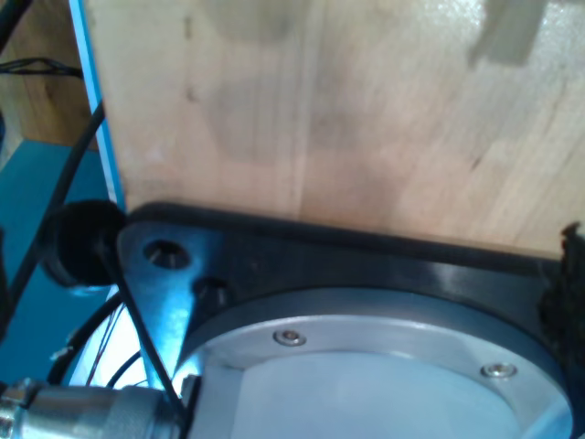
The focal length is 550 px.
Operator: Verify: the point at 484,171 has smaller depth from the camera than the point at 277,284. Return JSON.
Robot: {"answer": true}
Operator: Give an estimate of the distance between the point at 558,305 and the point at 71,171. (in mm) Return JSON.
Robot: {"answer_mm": 201}
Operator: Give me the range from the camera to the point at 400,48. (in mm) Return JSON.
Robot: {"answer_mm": 92}
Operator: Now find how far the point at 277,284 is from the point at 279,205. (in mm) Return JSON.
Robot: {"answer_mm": 24}
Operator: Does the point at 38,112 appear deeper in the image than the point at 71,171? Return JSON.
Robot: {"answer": true}
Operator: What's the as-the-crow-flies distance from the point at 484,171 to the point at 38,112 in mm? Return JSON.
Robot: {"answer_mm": 1157}
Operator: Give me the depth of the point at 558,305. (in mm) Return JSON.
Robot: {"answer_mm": 130}
